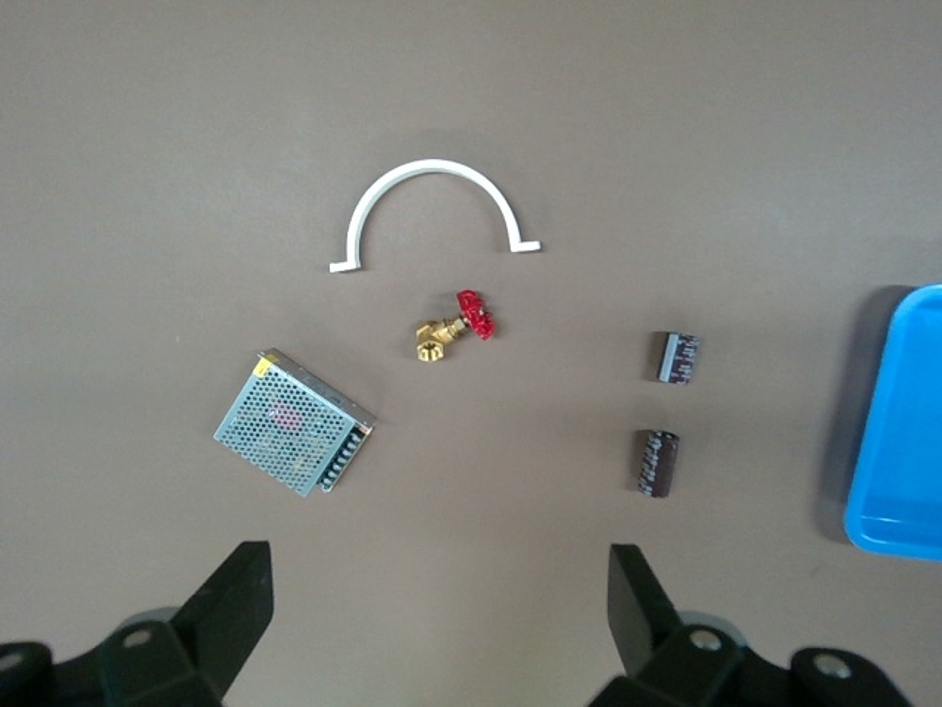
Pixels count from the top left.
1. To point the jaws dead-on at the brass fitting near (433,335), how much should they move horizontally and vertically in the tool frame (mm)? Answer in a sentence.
The alignment correction needed for the brass fitting near (433,335) in the gripper's frame is 30 millimeters to the left and 52 millimeters up.
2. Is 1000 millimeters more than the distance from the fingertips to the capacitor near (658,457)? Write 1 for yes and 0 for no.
1
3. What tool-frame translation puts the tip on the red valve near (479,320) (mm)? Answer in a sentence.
Along the gripper's own axes, the red valve near (479,320) is offset from the fingertips by 13 millimeters to the right, 66 millimeters up and 371 millimeters forward.
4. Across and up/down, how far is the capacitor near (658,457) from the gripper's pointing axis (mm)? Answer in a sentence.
The alignment correction needed for the capacitor near (658,457) in the gripper frame is 189 millimeters to the right and 68 millimeters down.
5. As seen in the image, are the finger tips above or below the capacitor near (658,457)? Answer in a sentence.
The finger tips appear below the capacitor near (658,457) in the image.
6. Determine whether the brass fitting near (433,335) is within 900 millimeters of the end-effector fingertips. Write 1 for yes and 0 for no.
1
